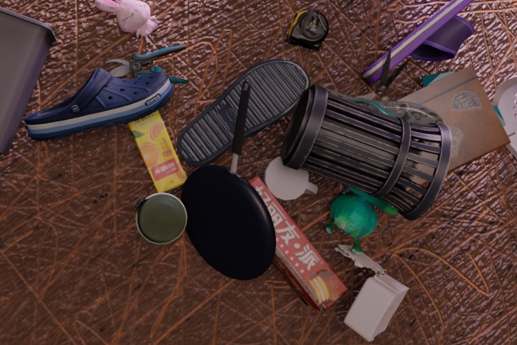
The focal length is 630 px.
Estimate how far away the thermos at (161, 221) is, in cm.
97.7
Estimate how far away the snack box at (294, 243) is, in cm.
106.1
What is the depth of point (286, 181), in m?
1.056
